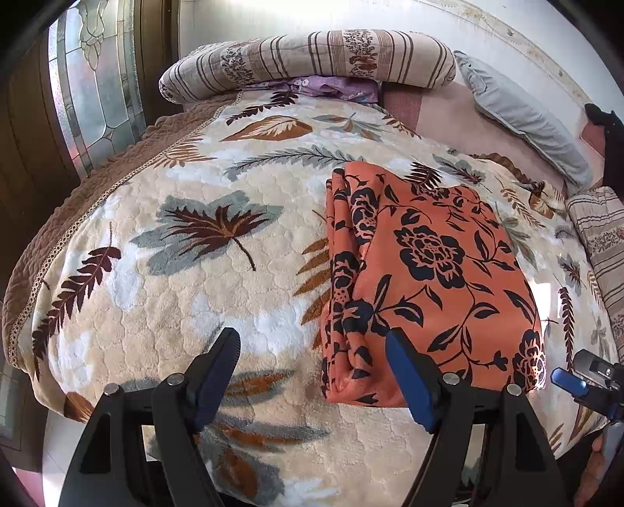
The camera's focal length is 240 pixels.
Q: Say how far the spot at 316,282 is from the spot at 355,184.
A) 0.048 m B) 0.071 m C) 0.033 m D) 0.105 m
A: D
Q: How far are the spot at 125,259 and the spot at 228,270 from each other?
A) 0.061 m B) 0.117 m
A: B
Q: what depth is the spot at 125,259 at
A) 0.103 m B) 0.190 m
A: B
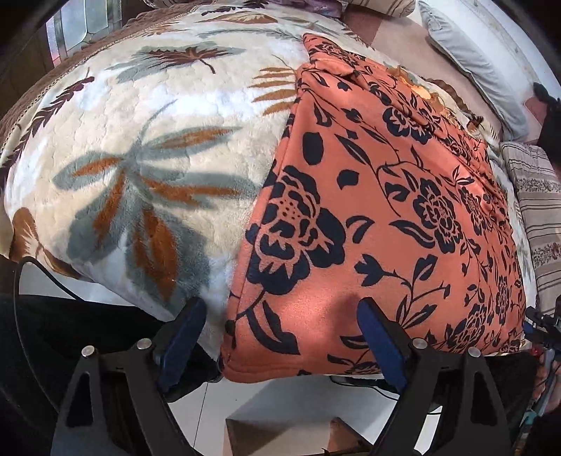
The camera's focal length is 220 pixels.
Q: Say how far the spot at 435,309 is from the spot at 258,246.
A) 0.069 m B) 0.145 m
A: B
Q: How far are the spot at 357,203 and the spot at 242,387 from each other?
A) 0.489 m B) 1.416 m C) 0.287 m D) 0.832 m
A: A
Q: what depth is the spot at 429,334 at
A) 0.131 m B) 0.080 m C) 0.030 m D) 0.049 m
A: A
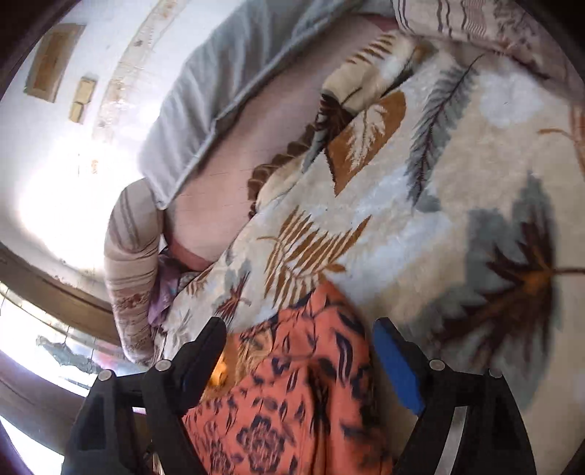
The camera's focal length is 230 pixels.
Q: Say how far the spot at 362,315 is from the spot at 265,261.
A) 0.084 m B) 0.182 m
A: B
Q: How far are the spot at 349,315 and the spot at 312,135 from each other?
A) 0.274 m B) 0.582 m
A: A
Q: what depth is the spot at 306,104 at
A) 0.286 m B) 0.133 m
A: A
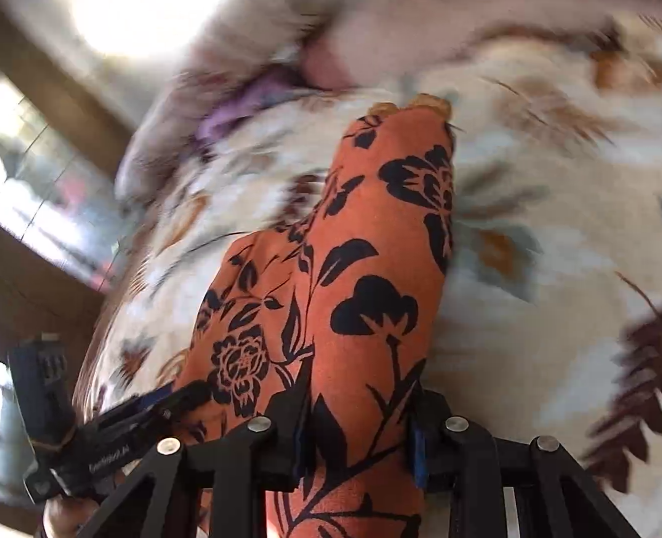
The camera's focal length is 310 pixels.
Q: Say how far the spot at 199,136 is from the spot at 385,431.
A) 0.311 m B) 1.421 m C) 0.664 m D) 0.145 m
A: C
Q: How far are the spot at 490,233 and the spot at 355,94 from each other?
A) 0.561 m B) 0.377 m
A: B
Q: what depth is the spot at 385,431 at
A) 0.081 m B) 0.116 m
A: A
